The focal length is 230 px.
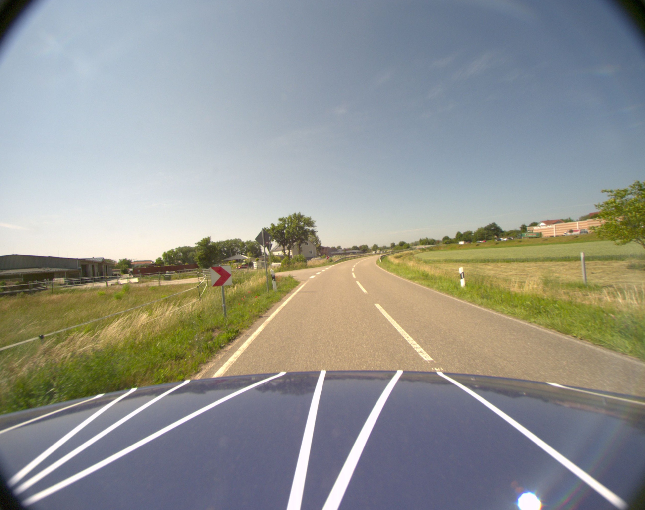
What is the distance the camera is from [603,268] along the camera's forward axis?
18884 mm

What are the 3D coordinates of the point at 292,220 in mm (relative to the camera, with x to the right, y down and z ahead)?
(-9770, -11642, 70946)

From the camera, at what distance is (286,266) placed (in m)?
29.5

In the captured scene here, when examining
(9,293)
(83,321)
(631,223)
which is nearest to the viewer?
(83,321)

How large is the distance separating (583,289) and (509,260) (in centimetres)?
2207

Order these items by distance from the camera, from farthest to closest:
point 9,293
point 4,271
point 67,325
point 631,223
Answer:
1. point 4,271
2. point 9,293
3. point 631,223
4. point 67,325

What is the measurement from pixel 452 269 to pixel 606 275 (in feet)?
34.6

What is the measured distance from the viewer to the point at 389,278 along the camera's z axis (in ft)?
49.1

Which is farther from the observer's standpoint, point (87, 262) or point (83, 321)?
point (87, 262)

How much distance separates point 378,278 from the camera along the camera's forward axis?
15075 mm

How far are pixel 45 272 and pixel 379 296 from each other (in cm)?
6071

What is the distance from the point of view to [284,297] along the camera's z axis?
9.00 m

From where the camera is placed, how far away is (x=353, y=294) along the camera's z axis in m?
9.43

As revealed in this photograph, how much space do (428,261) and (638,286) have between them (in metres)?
26.5

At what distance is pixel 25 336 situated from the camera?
9.18m

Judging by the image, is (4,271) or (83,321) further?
(4,271)

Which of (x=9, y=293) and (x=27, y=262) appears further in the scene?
(x=27, y=262)

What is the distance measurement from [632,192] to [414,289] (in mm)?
20093

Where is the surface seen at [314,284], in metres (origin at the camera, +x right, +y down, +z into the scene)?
(-0.50, 1.51, 12.84)

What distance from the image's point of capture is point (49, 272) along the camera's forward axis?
151 feet

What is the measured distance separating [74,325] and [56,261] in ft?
189

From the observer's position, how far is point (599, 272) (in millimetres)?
17325

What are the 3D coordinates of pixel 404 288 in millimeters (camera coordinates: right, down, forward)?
(3865, 1471, 10819)
